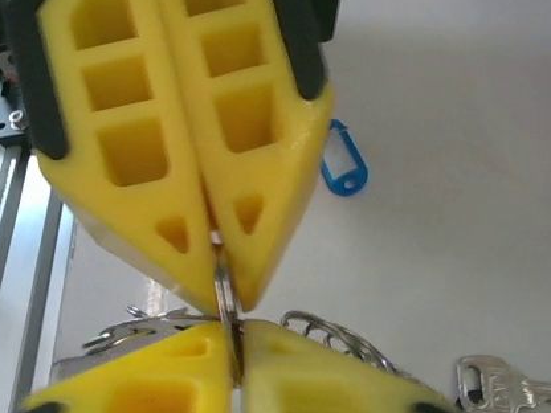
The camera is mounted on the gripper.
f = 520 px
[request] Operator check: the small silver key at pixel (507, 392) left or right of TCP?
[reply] right
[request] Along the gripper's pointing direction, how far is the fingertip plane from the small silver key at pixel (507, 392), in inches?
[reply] 2.8 inches
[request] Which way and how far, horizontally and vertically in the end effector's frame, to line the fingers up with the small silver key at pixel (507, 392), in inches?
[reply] right 4.1 inches and down 3.8 inches
